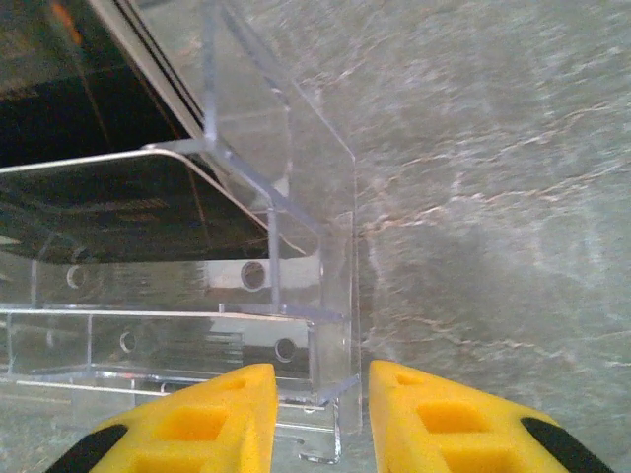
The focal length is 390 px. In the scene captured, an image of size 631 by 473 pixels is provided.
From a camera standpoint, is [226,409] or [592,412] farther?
[592,412]

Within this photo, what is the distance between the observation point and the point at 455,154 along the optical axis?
0.134 meters

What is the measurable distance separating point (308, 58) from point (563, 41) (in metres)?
0.089

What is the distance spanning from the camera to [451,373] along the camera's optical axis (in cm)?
13.0

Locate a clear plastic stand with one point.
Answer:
[315,276]

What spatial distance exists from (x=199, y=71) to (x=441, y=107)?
0.335 ft

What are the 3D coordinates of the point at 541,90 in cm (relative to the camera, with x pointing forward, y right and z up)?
(12.8, 7.4, 4.8)

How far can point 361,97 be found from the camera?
5.71 inches

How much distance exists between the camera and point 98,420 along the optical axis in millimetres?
170

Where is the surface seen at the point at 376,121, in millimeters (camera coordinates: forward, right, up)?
(143, 21, 41)

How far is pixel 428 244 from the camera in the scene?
0.443 ft

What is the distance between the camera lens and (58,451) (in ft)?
0.576

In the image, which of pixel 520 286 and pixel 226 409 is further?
pixel 520 286

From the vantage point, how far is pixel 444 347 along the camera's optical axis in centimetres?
13.2

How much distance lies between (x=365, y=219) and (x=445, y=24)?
7.6 centimetres

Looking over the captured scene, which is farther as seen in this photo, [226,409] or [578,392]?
[578,392]

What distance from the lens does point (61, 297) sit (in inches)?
7.03

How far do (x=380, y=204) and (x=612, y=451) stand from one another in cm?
10.5
